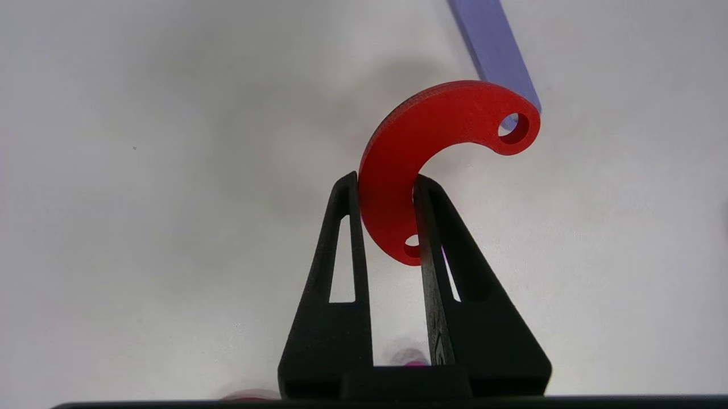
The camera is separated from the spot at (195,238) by one hundred eighty-six millimetres.
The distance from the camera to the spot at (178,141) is one hundred seventy-eight millimetres.
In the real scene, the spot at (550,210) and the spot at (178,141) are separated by one hundred eighty-five millimetres, point to point.
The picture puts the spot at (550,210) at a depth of one hundred seventy-nine millimetres.
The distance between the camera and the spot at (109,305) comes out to one hundred ninety-four millimetres.
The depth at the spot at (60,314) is one hundred ninety-six millimetres.
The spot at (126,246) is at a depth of one hundred eighty-eight millimetres.
